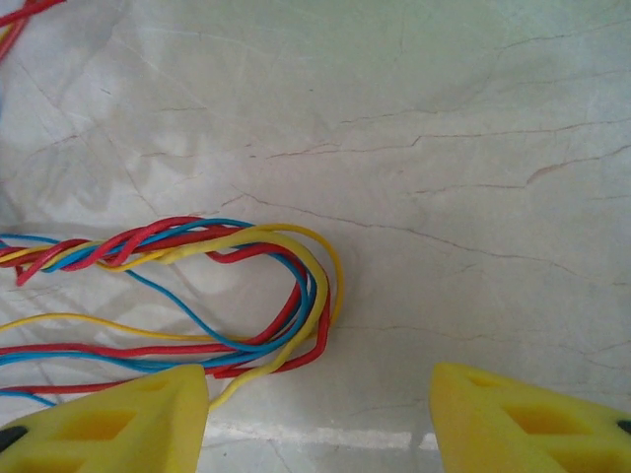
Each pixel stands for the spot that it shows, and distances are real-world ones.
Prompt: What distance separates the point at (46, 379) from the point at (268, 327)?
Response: about 4.2 inches

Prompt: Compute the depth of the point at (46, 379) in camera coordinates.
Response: about 6.4 inches

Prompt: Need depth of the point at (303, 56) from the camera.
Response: about 5.2 inches

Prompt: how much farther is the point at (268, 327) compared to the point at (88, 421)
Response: about 2.4 inches

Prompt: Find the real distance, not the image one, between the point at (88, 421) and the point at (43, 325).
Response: about 4.6 inches

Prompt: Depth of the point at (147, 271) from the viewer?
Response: about 5.9 inches

